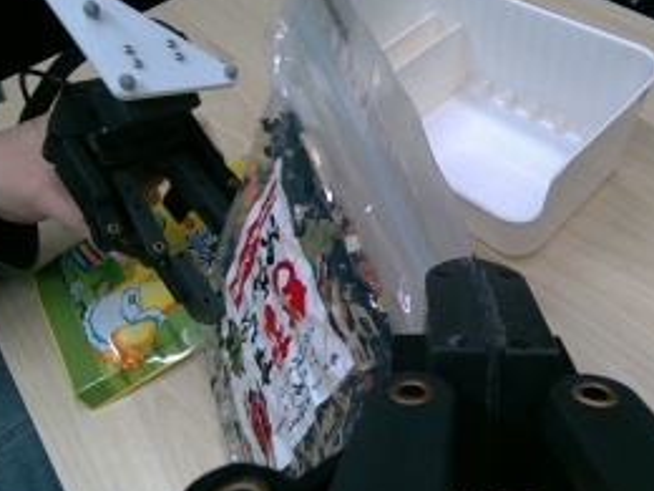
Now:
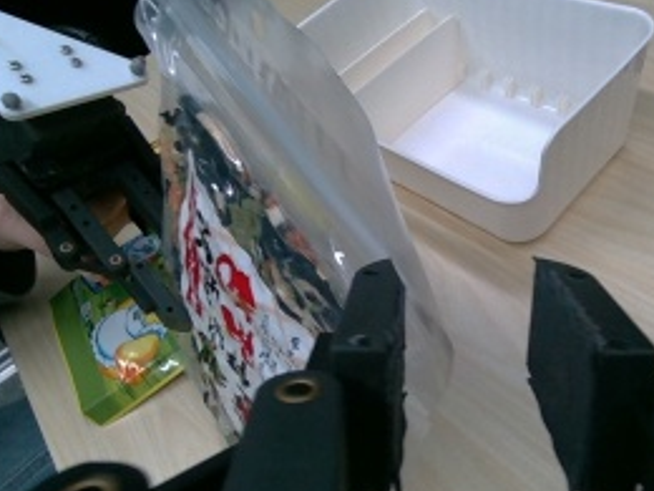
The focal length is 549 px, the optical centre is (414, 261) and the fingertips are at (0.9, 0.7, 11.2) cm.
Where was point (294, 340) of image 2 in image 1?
[334, 356]
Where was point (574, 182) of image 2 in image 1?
[572, 203]
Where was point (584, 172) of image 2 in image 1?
[581, 194]
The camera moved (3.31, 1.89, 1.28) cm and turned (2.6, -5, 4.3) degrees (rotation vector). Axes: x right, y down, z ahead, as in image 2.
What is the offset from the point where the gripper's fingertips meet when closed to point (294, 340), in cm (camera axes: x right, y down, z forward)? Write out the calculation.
In image 1: (334, 356)
Lens distortion: small
Without the rotation = (334, 356) rotated by (-2.6, 5, -4.3) degrees = (390, 385)
Disparity in x = 390 − 294 = 96 px
Pixels from centre = 390 − 414 = -24 px
Depth = (focal length × move right − pixels from centre × move ahead) / disparity = (549 × 3.31 − (-24) × 1.28) / 96 = (1817.19 − (-30.72)) / 96 = 1847.91 / 96 = 19.2 cm
Right of the camera = (x − centre x) × depth / focal length = (294 − 414) × 19.2 / 549 = -4.2 cm
Down from the camera = (y − centre y) × depth / focal length = (340 − 261) × 19.2 / 549 = 2.8 cm
From the fingertips = (right, down, depth) − fingertips = (-4.2, 2.8, 19.2) − (0.9, 0.7, 11.2) = (-5.1, 2.1, 8.0) cm
Between the fingers? no
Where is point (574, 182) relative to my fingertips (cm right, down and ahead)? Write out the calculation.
In image 1: (572, 203)
Lens distortion: small
Without the rotation = (572, 203) rotated by (-2.6, 5, -4.3) degrees = (620, 213)
Disparity in x = 620 − 574 = 46 px
Pixels from centre = 620 − 414 = 206 px
Depth = (focal length × move right − pixels from centre × move ahead) / disparity = (549 × 3.31 − 206 × 1.28) / 46 = (1817.19 − 263.68) / 46 = 1553.51 / 46 = 33.8 cm
Right of the camera = (x − centre x) × depth / focal length = (574 − 414) × 33.8 / 549 = 9.9 cm
Down from the camera = (y − centre y) × depth / focal length = (182 − 261) × 33.8 / 549 = -4.9 cm
From the fingertips = (right, down, depth) − fingertips = (9.9, -4.9, 33.8) − (0.9, 0.7, 11.2) = (9.0, -5.6, 22.6) cm
Between the fingers? no
